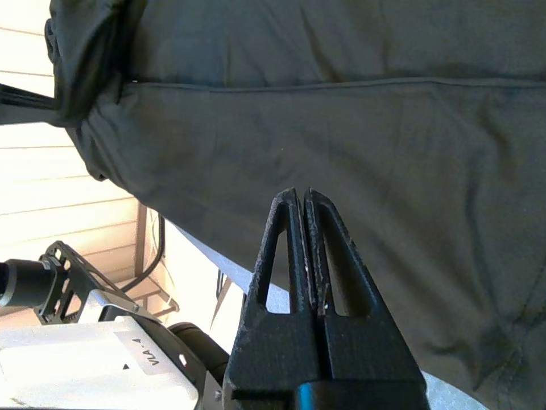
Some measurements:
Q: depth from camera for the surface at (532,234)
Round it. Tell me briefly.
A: Close to 16 cm.
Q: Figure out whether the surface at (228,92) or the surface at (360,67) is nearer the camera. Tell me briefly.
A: the surface at (360,67)
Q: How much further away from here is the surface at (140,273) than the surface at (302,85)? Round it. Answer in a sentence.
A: It's 135 cm deeper.
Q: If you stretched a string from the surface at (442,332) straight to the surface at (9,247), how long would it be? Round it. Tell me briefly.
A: approx 141 cm
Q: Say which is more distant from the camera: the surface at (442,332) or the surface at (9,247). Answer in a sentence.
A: My answer is the surface at (9,247).
